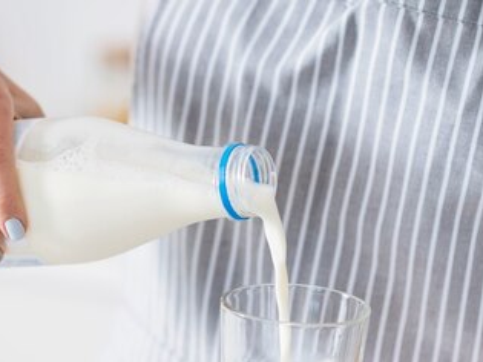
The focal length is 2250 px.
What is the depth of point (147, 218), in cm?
123.8
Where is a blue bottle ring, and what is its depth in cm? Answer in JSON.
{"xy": [224, 183], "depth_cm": 118.4}
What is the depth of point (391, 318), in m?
1.39
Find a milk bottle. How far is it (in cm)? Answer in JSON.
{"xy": [74, 192], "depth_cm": 123.8}
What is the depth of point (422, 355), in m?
1.39
